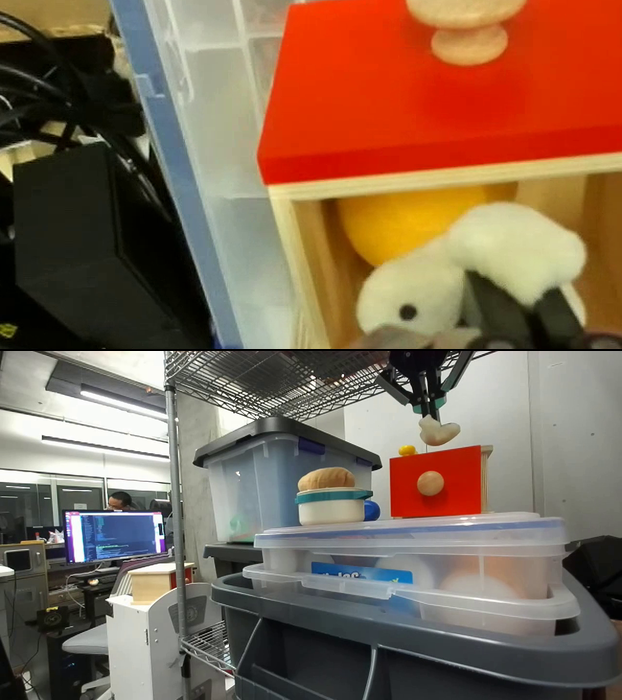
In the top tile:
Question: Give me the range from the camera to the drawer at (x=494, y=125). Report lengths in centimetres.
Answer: About 19.1 cm from the camera.

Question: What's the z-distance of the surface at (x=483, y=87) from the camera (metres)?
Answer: It's about 0.205 m away.

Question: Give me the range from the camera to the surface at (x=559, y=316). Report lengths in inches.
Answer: 5.5 in from the camera.

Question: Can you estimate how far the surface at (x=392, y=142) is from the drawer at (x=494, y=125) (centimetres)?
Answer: It comes to 2.6 cm.

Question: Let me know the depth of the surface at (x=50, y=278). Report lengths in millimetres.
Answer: About 433 mm from the camera.

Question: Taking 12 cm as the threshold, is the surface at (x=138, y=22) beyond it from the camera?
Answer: yes

